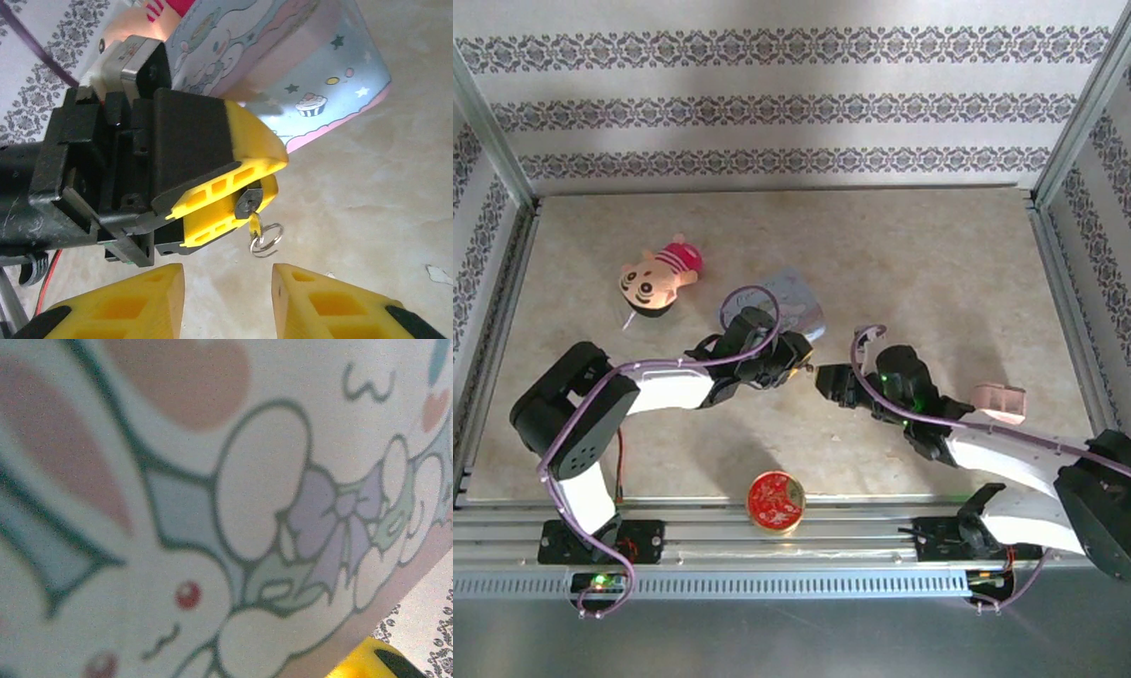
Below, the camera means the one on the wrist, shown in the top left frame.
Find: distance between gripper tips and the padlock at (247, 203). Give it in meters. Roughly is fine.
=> 0.05
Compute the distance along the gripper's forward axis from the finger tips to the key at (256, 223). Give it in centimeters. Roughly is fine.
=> 6
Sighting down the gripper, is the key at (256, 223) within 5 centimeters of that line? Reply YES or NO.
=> YES
